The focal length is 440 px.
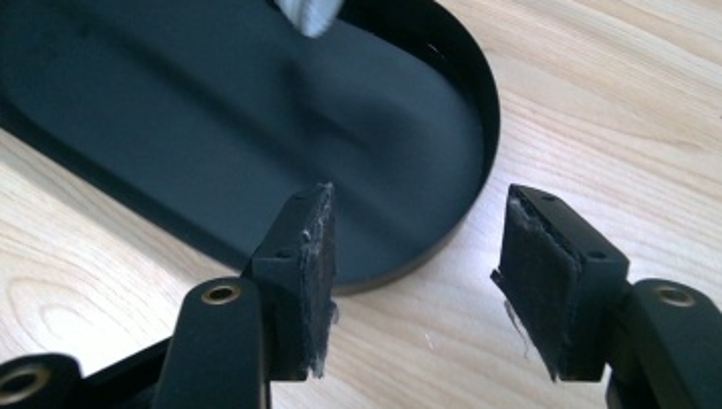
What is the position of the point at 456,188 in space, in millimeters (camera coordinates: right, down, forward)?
(45, -8, 203)

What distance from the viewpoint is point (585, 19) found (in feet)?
0.78

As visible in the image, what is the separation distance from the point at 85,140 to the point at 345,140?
13.0 centimetres

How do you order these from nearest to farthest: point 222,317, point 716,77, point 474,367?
point 222,317, point 474,367, point 716,77

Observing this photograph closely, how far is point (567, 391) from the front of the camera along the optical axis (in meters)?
0.17

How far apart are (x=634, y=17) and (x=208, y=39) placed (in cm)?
23.6

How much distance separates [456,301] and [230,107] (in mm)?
146

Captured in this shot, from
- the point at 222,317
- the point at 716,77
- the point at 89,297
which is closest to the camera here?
the point at 222,317

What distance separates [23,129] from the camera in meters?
0.23

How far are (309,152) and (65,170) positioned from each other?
4.72 inches

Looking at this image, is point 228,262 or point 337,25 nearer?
point 228,262

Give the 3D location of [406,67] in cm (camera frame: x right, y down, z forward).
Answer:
(2.4, -7.2, 22.8)

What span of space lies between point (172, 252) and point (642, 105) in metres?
0.24

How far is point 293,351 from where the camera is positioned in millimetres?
77

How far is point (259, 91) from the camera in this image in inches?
9.00

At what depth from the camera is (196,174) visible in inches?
8.45

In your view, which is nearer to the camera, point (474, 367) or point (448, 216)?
point (474, 367)

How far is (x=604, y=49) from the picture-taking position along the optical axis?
22.9 centimetres

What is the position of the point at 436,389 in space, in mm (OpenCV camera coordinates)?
(31, 75, 175)

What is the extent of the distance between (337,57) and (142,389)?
0.20 metres

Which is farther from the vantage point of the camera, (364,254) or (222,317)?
(364,254)

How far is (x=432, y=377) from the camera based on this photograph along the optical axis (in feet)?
0.58

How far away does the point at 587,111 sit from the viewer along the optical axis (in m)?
0.22
